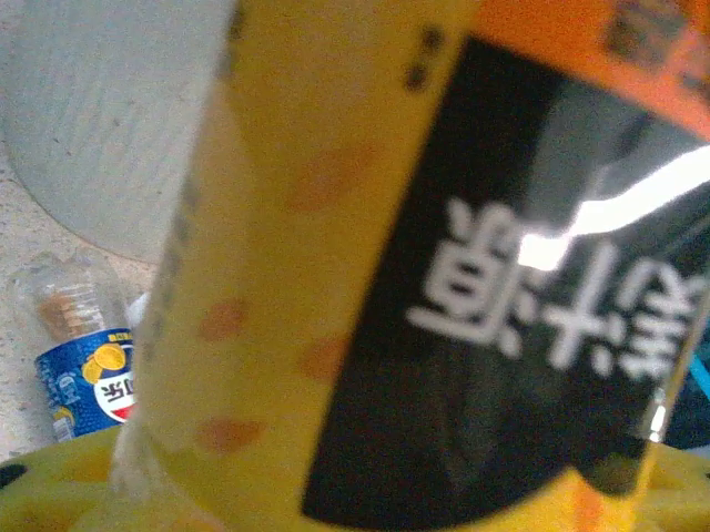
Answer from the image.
Along the camera's viewing axis, the blue-labelled bottle at (83, 359) is 10.1 inches out.
The depth at point (669, 472) is 2.5 inches.
In camera coordinates, point (85, 152) has a depth of 10.9 inches.
In camera coordinates, point (85, 306) has a depth of 11.6 inches.
The actual distance between point (203, 58) and the blue-labelled bottle at (83, 359) is close to 7.3 inches.
